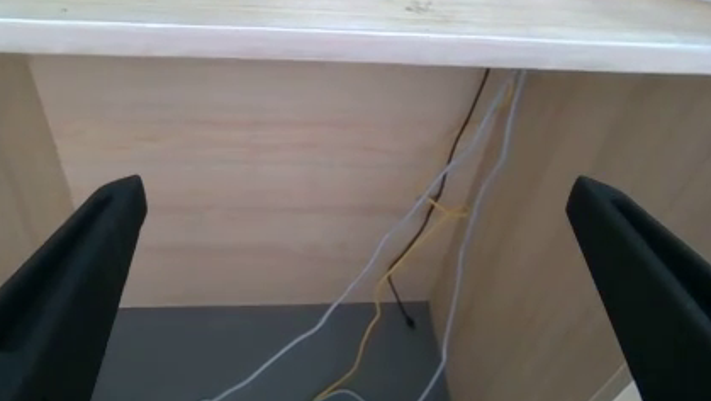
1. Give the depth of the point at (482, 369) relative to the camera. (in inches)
roughly 40.1 inches
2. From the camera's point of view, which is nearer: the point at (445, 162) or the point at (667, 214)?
the point at (667, 214)
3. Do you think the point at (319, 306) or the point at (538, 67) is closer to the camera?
the point at (538, 67)
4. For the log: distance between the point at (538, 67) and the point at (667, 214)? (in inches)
roughly 13.0 inches
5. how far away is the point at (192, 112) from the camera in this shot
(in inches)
roughly 34.3 inches
